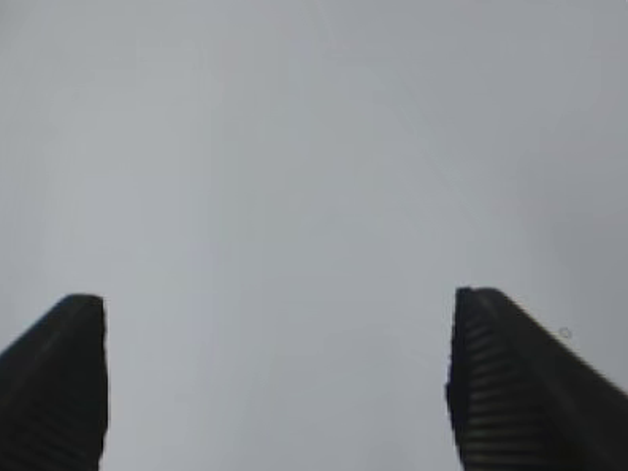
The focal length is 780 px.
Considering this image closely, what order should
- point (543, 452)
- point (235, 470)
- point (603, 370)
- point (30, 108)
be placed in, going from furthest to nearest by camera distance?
1. point (30, 108)
2. point (603, 370)
3. point (235, 470)
4. point (543, 452)

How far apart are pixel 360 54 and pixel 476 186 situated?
118 mm

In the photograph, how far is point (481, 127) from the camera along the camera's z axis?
18.39 inches

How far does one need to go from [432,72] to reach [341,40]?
6.2 centimetres

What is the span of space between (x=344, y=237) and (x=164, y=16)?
19.7 centimetres

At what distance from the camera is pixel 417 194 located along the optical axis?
1.429 ft

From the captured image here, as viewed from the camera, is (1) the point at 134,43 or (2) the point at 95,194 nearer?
(2) the point at 95,194

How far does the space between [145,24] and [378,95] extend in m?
0.155

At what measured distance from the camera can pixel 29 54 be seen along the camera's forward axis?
0.463m

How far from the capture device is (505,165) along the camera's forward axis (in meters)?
0.453

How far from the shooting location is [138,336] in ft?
1.224

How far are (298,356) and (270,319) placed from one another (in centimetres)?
2.3

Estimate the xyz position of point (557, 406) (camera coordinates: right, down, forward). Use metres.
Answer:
(0.026, 0.019, 0.087)

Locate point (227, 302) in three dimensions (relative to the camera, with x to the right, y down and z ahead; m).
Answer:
(-0.043, 0.033, 0.388)

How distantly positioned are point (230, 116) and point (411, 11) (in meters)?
0.154

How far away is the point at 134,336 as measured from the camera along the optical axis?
373 millimetres

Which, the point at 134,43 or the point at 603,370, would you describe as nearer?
the point at 603,370

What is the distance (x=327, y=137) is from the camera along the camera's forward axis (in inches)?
17.78

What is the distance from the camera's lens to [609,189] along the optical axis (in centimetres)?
45.1

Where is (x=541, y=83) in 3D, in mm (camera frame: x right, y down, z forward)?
(144, -97, 493)

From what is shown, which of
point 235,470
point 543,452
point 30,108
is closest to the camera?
point 543,452

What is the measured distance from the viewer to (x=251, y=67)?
476 mm
